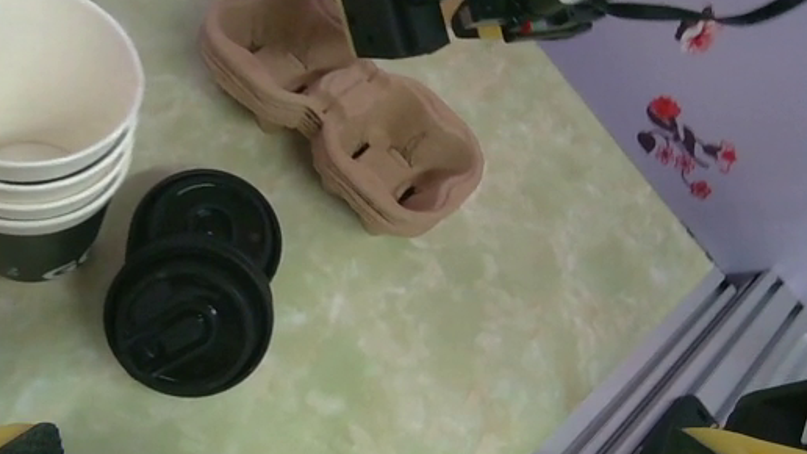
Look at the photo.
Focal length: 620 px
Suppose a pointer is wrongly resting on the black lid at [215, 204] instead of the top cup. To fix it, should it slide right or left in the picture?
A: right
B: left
B

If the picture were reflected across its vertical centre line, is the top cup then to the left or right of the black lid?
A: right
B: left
A

